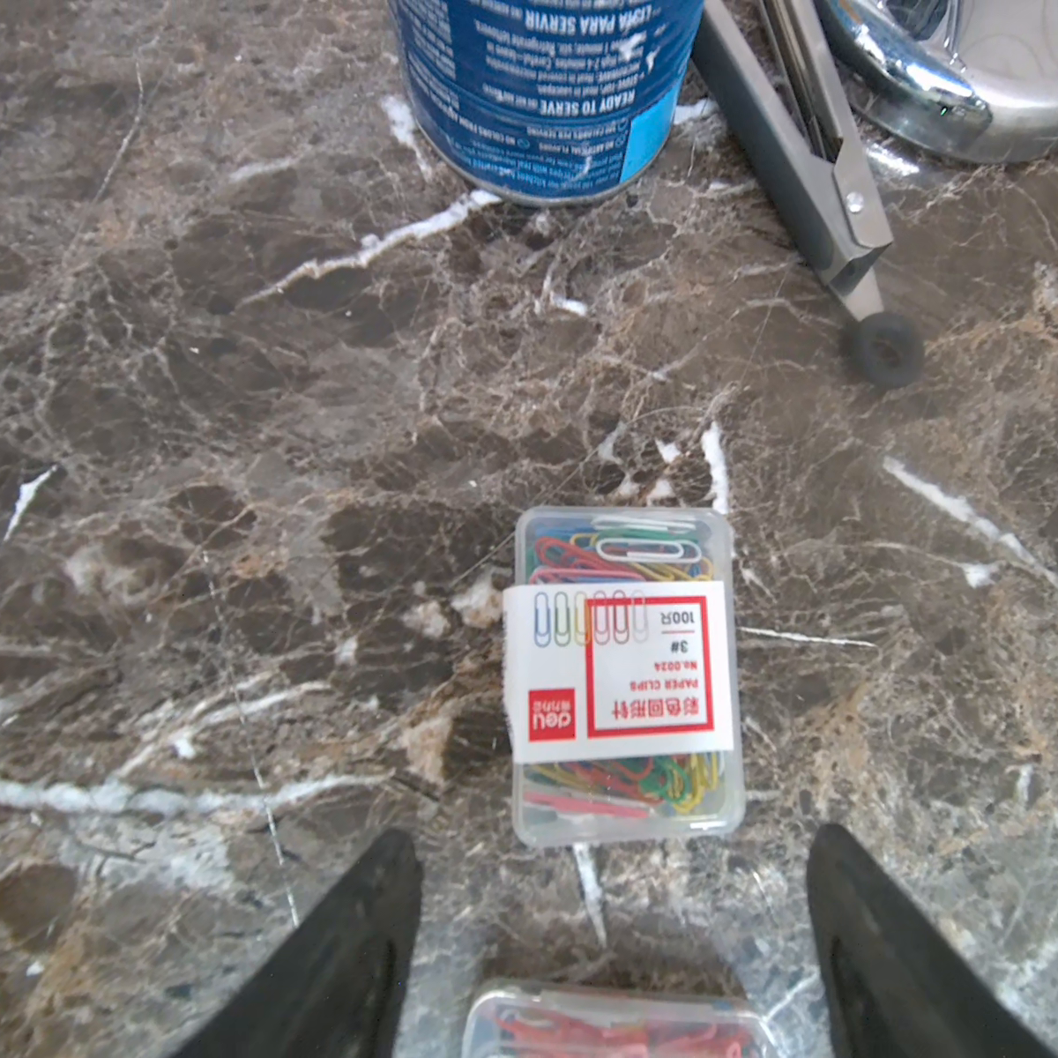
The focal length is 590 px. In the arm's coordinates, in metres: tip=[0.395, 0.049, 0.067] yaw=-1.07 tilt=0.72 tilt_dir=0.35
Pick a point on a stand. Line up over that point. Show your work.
Stand: pixel (996, 73)
Spot straight below the gripper: (596, 818)
Error right in the image ≈ 0.127 m
Error up in the image ≈ 0.207 m
Image right, in the arm's axes = (cos(yaw), sin(yaw)) = (cos(-1.07), sin(-1.07)) = (0.480, -0.877)
Image up, in the arm's axes = (-sin(yaw), cos(yaw)) = (0.877, 0.480)
Move = error right · image right + error up · image up = 0.127 · (0.480, -0.877) + 0.207 · (0.877, 0.480) = (0.242, -0.012) m
Goal = tip + move = (0.395, 0.049) + (0.242, -0.012) = (0.637, 0.037) m
Length of the move = √(0.242² + (-0.012)²) = 0.242 m
Lined up already (within 0.02 m)? 0.242 ≥ 0.02, so no
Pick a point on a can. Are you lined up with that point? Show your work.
Can: pixel (549, 93)
Spot straight below the gripper: (596, 818)
Error right in the image ≈ -0.016 m
Error up in the image ≈ 0.154 m
Image right, in the arm's axes = (cos(yaw), sin(yaw)) = (cos(-1.07), sin(-1.07)) = (0.480, -0.877)
Image up, in the arm's axes = (-sin(yaw), cos(yaw)) = (0.877, 0.480)
Move = error right · image right + error up · image up = -0.016 · (0.480, -0.877) + 0.154 · (0.877, 0.480) = (0.127, 0.088) m
Goal = tip + move = (0.395, 0.049) + (0.127, 0.088) = (0.522, 0.137) m
Length of the move = √(0.127² + 0.088²) = 0.155 m
Lined up (within 0.02 m)? 0.155 ≥ 0.02, so no
